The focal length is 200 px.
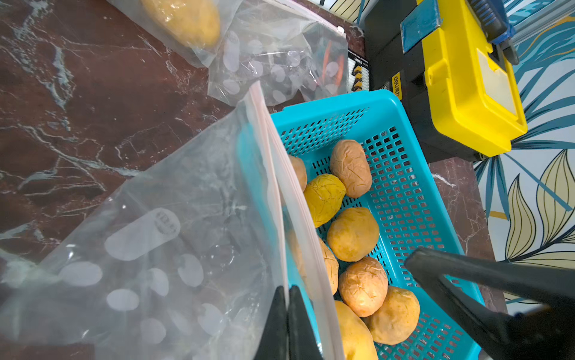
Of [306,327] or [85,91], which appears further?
[85,91]

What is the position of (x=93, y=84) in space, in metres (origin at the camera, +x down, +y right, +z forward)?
(-0.099, -0.217, 0.226)

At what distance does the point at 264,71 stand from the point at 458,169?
573 mm

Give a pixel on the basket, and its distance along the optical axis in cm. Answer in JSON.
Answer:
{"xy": [342, 106], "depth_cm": 24.6}

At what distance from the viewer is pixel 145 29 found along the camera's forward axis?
25.0 cm

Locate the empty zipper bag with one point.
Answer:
(173, 236)

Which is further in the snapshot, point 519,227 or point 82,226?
point 519,227

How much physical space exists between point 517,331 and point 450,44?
33.2cm

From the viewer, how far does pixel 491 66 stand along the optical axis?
0.304 m

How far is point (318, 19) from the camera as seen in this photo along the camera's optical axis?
0.380m

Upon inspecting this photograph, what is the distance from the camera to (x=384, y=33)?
0.408 metres

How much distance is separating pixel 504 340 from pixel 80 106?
38.9 cm

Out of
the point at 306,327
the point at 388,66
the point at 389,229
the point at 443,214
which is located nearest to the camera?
the point at 306,327

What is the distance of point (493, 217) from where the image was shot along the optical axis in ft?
1.909

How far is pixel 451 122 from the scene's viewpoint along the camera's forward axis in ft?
0.873

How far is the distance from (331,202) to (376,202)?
0.131 m

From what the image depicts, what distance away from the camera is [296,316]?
0.074 m

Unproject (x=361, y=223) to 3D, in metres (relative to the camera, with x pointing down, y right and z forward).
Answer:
(0.059, 0.106, 0.284)

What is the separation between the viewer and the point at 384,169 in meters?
0.334
